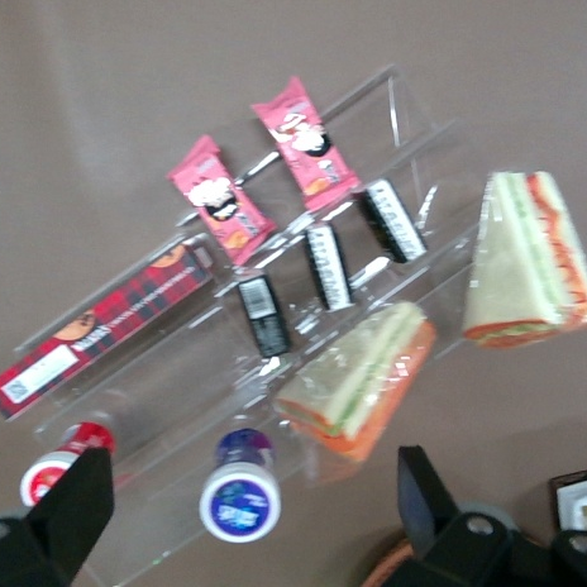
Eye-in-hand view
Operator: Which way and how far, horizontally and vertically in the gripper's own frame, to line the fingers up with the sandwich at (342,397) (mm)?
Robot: It's 44 millimetres to the right and 47 millimetres down.
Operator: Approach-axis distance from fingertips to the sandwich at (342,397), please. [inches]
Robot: The sandwich at (342,397) is 6.8 inches ahead.
